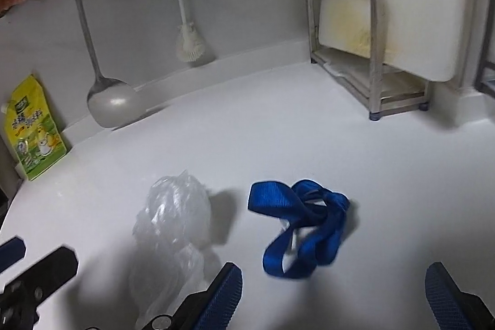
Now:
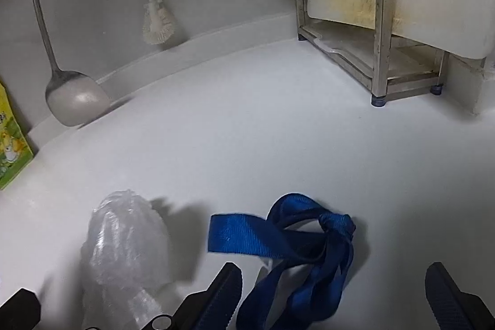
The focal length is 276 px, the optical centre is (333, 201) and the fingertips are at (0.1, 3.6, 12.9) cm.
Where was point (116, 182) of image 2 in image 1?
[150, 177]
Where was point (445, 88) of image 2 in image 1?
[431, 105]
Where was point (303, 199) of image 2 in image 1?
[312, 184]
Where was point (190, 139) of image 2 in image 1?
[222, 142]
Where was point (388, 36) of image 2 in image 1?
[380, 64]
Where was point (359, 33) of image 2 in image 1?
[359, 60]
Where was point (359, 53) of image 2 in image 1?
[360, 77]
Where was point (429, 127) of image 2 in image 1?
[416, 138]
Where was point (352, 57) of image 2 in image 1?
[354, 80]
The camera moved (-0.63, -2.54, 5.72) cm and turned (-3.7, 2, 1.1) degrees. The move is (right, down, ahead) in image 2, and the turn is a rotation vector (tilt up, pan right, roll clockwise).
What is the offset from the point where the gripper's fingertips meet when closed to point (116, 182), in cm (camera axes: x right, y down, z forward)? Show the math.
In image 1: (150, 177)
Lens distortion: too large to triangulate
Depth ≈ 18.7 cm
Right of the camera ≈ -19.2 cm
Down from the camera ≈ -1.7 cm
From the fingertips = (right, down, depth) - fingertips = (-19.2, -1.7, 18.7) - (0.1, 3.6, 12.9) = (-19.3, -5.3, 5.8) cm
Would closing now pinch that exact spot? no
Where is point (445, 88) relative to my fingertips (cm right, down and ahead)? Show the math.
In image 1: (431, 105)
Lens distortion: too large to triangulate
Depth ≈ 24.5 cm
Right of the camera ≈ 11.3 cm
Down from the camera ≈ -11.4 cm
From the fingertips = (right, down, depth) - fingertips = (11.3, -11.4, 24.5) - (0.1, 3.6, 12.9) = (11.2, -15.0, 11.6) cm
Would closing now pinch that exact spot? no
